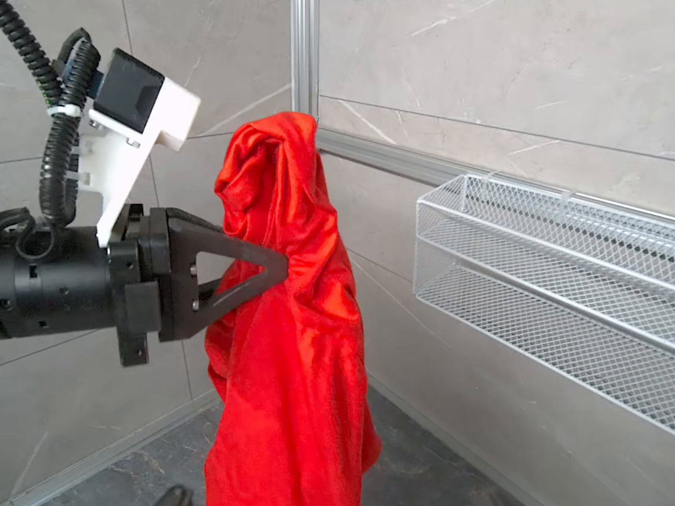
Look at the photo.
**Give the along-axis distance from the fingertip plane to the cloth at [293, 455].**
4.9 inches

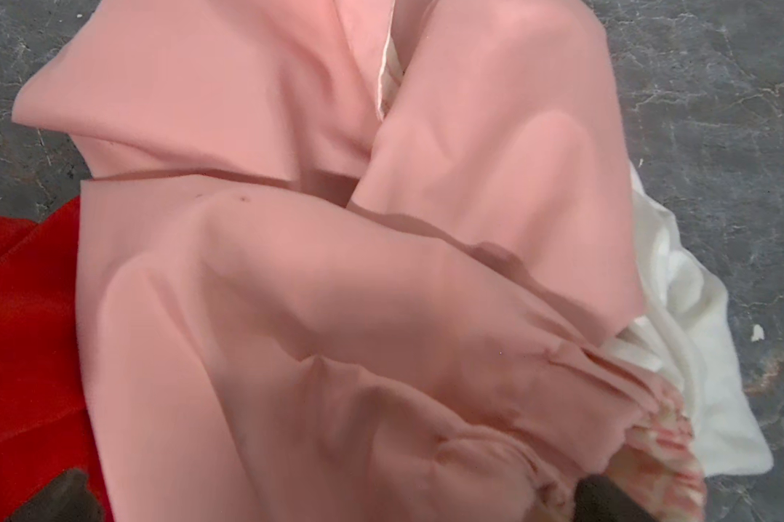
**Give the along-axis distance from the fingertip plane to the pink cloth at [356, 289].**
2.5 inches

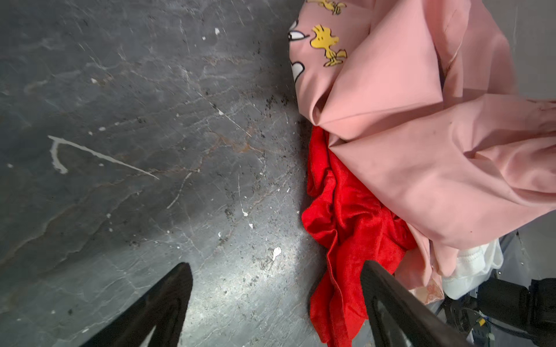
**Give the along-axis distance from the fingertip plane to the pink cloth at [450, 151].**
3.2 inches

